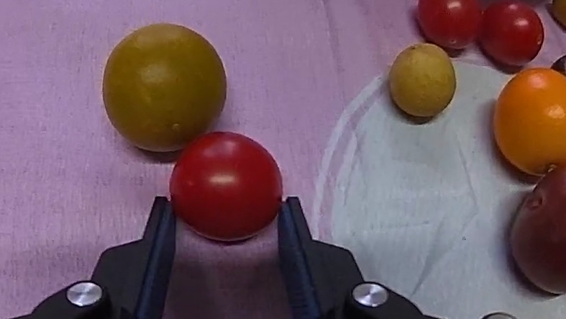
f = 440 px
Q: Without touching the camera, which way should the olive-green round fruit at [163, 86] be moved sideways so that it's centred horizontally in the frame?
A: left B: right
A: B
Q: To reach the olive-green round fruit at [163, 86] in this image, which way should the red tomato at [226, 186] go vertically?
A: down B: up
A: B
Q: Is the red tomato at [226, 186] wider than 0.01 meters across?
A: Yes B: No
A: A
